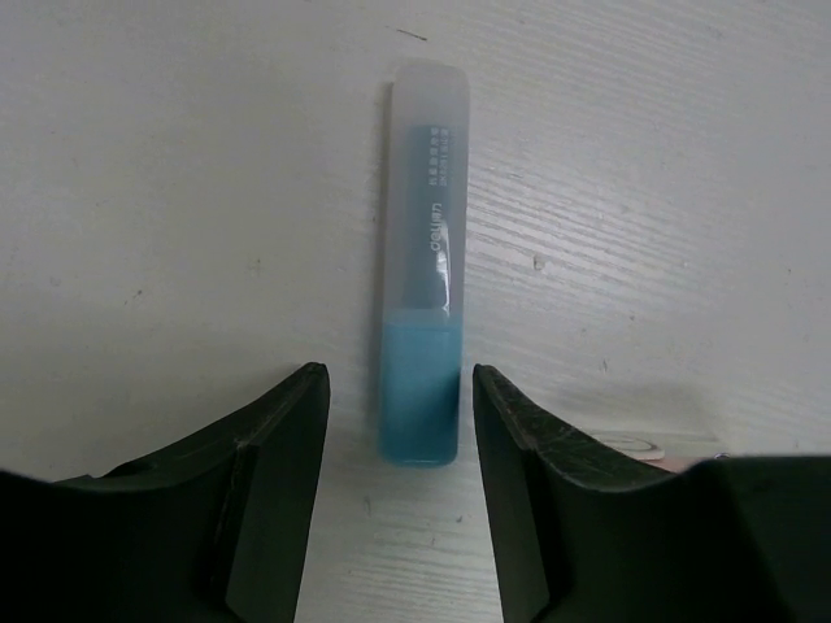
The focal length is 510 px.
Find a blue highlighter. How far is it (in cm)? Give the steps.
Position in the image: (431, 94)
Endpoints: (417, 465), (431, 63)
Span in pixels = √((431 - 417)² + (465 - 63)²) = 402 px
Physical span ≈ 12.4 cm
Depth = focal length × physical span / span in pixels = 510 × 12.4 / 402 = 15.7 cm
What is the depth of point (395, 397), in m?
0.147
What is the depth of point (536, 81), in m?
0.165
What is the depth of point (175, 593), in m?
0.062
